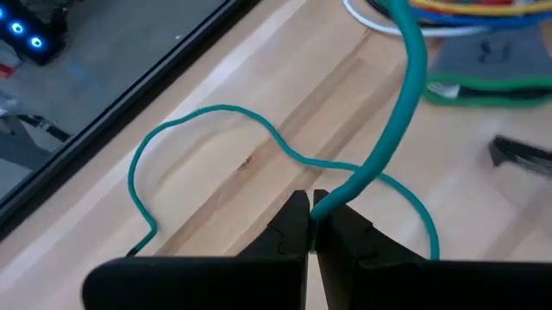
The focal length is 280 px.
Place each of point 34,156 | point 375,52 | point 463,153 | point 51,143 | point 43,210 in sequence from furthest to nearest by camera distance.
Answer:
point 51,143 > point 34,156 > point 43,210 > point 375,52 > point 463,153

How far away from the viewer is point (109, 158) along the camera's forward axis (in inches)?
11.05

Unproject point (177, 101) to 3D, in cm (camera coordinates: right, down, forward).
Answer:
(-10.5, -5.9, 28.9)

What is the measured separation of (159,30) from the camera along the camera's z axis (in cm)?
185.9

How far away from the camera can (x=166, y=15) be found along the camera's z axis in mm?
1917

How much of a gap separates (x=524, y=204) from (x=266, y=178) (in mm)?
167

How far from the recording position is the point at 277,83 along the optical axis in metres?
0.261

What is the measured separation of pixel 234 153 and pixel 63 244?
17.7 cm

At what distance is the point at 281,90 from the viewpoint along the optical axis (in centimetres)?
25.6

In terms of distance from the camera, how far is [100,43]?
2.013 meters

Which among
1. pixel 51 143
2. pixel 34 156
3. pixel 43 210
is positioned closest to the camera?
pixel 43 210

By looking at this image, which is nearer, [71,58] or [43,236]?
[43,236]

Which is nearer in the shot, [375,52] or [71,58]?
[375,52]

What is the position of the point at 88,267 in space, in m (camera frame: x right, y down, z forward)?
(-0.160, 0.092, 0.232)

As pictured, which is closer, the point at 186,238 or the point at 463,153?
the point at 463,153

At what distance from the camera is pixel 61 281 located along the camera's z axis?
0.234 meters

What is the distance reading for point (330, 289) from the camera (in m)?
0.079

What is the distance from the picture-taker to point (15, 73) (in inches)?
85.59

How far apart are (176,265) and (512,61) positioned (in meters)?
0.242

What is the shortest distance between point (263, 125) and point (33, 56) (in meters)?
2.712

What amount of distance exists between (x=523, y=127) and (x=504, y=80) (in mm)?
34

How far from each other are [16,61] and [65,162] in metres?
2.804

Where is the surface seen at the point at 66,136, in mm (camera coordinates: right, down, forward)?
(-1193, -121, 1558)
